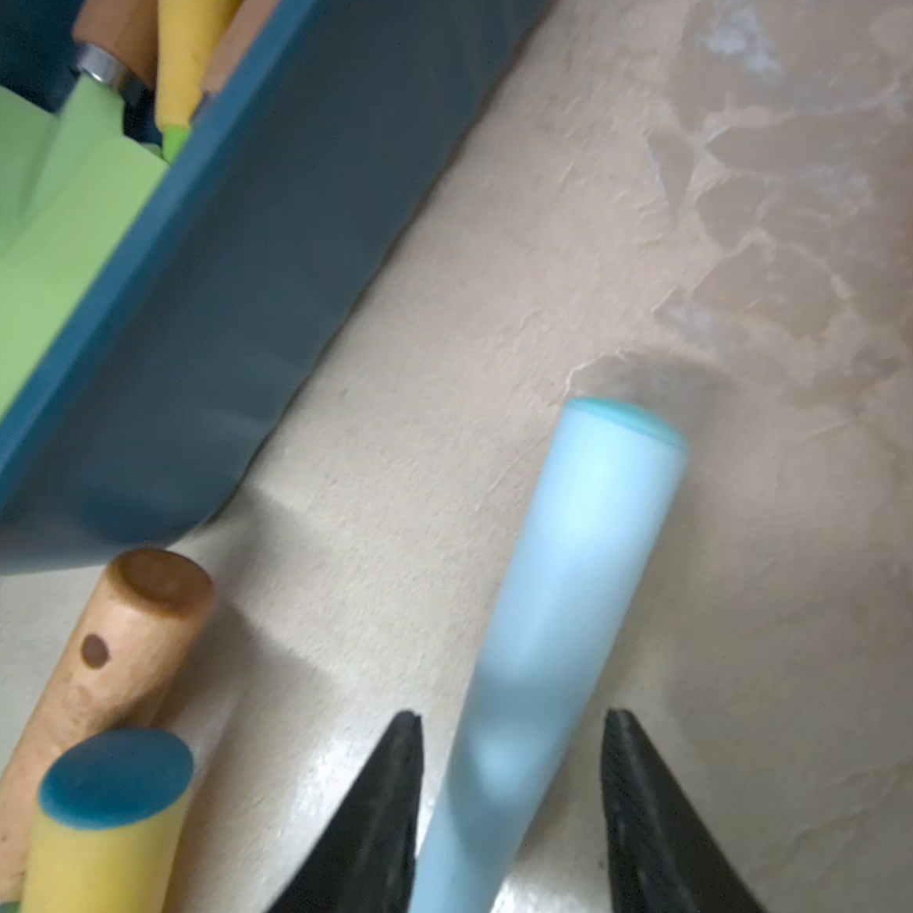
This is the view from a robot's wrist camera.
What is the two-direction offset between the gripper axis and the pale blue shovel located at (574, 557) (cm)? -> 1.1 right, 2.7 up
Report the distance the pale blue shovel located at (574, 557) lies ahead of the fingertips along the gripper's heading. In cm, please. -> 1.9
